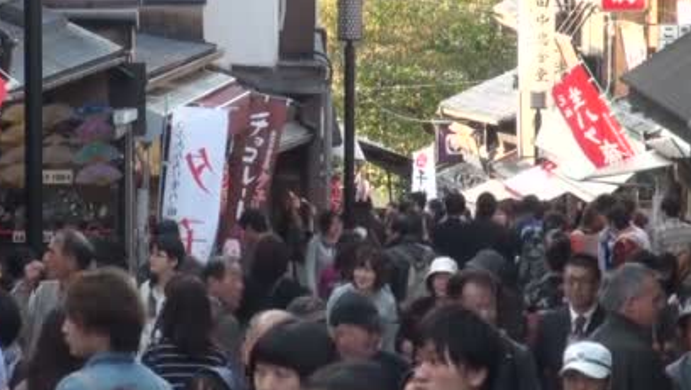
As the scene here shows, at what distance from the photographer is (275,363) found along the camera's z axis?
7.03m

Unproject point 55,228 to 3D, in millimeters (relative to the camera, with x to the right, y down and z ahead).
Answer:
(-2787, 317, 22512)

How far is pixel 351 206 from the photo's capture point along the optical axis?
97.7 feet

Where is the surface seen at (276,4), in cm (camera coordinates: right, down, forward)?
(-106, -295, 3635)

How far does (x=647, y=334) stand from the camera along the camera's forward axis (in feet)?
32.5

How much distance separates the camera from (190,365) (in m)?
9.10

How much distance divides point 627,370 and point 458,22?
5166 centimetres

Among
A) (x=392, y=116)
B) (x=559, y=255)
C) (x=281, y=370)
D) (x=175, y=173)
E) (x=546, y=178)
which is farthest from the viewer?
(x=392, y=116)

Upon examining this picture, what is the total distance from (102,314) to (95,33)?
1714 cm

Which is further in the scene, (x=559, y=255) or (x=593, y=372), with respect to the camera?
(x=559, y=255)

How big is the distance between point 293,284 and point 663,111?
3.31 m

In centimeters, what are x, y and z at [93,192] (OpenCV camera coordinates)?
(-243, -2, 2268)

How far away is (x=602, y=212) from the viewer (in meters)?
20.0

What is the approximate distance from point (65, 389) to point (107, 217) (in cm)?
1574

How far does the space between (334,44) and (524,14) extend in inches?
655

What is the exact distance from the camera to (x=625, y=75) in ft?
57.7

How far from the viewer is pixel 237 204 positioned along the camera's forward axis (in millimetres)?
24805

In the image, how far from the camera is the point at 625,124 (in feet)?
123

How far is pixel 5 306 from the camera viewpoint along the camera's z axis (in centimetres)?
1046

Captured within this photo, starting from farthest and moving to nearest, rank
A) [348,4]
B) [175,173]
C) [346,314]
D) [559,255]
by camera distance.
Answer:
[348,4] → [175,173] → [559,255] → [346,314]

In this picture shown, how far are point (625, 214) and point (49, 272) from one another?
7.58 meters

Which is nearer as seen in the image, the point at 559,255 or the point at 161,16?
the point at 559,255

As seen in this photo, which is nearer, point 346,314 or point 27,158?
point 346,314
